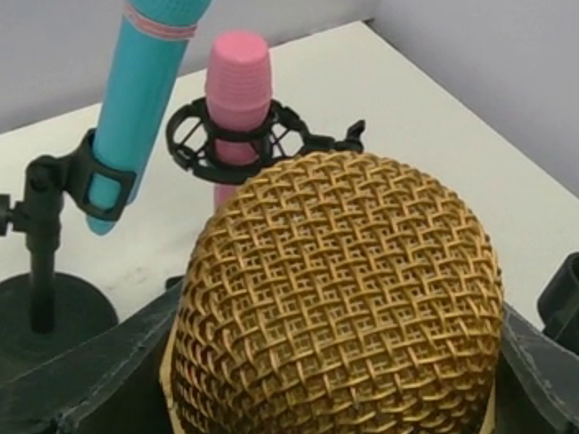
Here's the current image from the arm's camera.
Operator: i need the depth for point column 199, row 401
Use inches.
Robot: 3.3 in
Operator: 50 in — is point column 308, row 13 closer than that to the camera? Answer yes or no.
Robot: Yes
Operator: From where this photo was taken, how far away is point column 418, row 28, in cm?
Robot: 100.0 cm
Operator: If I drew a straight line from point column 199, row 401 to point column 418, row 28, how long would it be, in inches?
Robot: 38.6 in
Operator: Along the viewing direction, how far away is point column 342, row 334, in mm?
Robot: 98 mm
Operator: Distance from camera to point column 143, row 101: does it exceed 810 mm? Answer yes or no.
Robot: No
